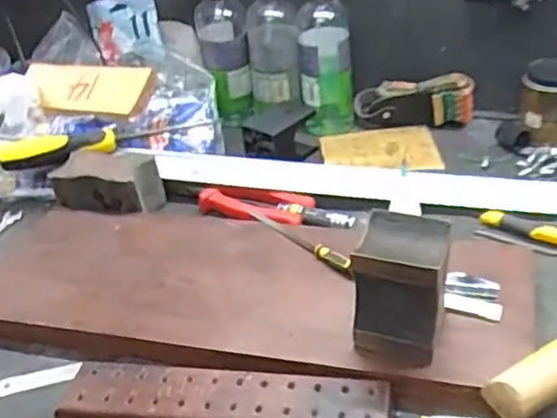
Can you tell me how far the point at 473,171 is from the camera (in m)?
0.739

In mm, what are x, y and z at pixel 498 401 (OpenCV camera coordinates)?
(146, 128, 422)

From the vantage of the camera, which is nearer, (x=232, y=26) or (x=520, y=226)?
(x=520, y=226)

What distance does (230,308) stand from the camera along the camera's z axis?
1.835ft

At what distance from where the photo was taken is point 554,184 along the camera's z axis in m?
0.691

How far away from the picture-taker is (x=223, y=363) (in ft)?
1.730

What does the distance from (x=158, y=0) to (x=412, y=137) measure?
0.397 m

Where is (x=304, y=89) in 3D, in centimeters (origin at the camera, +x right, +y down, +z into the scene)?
(3.4, -15.6, 83.7)

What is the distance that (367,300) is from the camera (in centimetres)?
48.4

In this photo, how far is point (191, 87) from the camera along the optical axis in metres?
0.842

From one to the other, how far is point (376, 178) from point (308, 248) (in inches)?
7.02

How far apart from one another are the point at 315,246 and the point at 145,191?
21.6 cm

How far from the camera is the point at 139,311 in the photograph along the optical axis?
1.864 ft

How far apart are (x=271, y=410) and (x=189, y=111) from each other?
46.4 centimetres

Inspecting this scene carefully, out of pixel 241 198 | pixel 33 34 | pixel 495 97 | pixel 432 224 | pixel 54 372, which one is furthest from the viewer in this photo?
pixel 33 34

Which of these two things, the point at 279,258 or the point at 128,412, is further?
the point at 279,258

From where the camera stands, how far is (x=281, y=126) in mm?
800

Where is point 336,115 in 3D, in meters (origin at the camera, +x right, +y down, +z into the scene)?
(0.076, -0.123, 0.843)

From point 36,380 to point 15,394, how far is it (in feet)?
0.062

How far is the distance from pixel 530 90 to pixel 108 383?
1.917 ft

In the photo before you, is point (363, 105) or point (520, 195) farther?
point (363, 105)

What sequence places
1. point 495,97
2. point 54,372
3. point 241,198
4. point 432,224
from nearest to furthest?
point 432,224, point 54,372, point 241,198, point 495,97

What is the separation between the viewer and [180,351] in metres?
0.541
